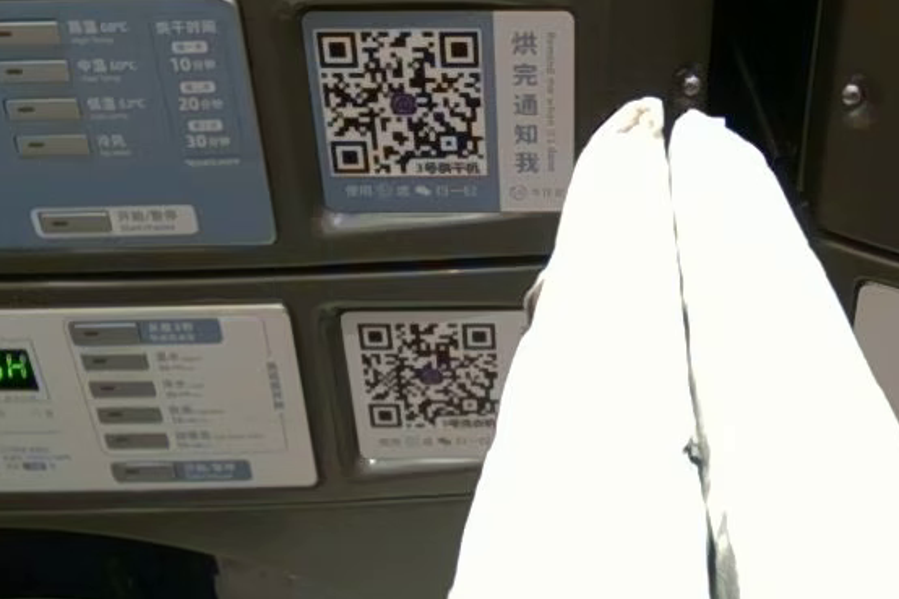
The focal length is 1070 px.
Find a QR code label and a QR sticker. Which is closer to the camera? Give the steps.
QR code label: at (427, 361), depth ≈ 47.7 cm
QR sticker: at (398, 77), depth ≈ 40.5 cm
Comparison: 40.5 < 47.7
Closer to the camera: QR sticker
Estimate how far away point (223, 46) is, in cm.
38.8
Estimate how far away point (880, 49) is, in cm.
41.2
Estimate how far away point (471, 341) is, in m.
0.471
